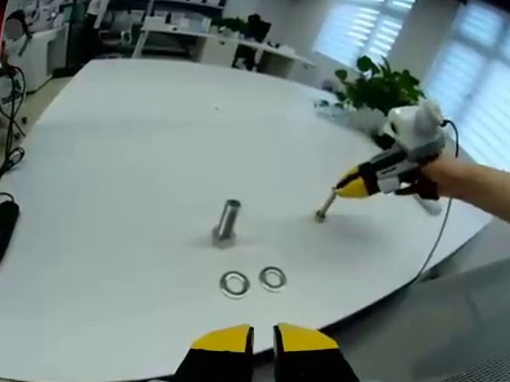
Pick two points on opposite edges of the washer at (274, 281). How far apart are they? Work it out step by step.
True span ≈ 3.6 cm
Endpoints: (263, 269), (282, 289)
Span in the image = √((282 - 263)² + (289 - 269)²) = 28 px
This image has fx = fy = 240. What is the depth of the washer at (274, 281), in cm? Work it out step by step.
Distance from the camera = focal length · true span / span in the image = 240 · 3.6 / 28 = 30.9 cm
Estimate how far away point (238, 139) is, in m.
0.534
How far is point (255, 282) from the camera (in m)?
0.296
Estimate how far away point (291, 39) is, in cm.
403.6
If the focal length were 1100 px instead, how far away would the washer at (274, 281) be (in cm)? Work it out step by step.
Distance from the camera = focal length · true span / span in the image = 1100 · 3.6 / 28 = 141.4 cm
